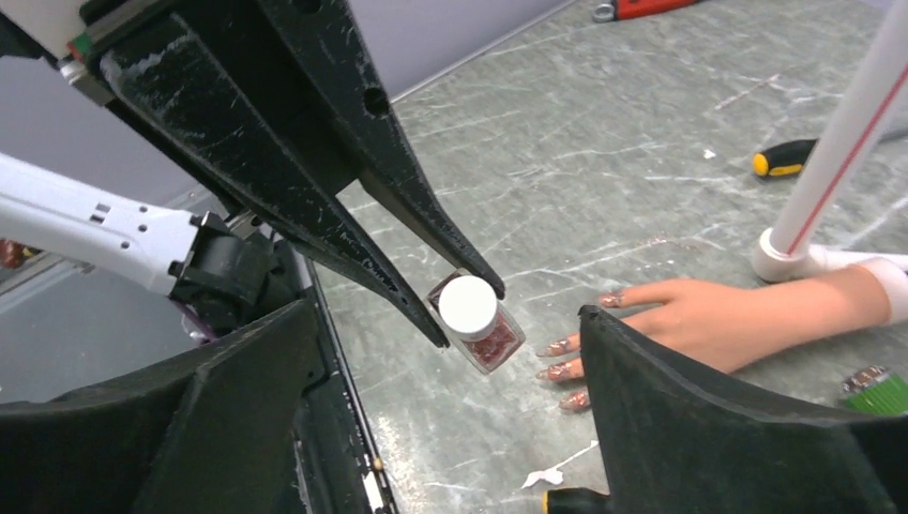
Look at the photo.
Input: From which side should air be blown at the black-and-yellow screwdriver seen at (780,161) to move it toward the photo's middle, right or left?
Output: Right.
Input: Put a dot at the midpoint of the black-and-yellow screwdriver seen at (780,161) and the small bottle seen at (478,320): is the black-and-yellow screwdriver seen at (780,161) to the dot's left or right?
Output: Right.
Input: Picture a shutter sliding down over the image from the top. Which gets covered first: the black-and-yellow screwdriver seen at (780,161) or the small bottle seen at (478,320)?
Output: The black-and-yellow screwdriver.
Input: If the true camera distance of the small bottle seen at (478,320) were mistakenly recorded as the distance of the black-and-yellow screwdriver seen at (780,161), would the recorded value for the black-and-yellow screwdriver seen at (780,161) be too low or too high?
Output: Too low.
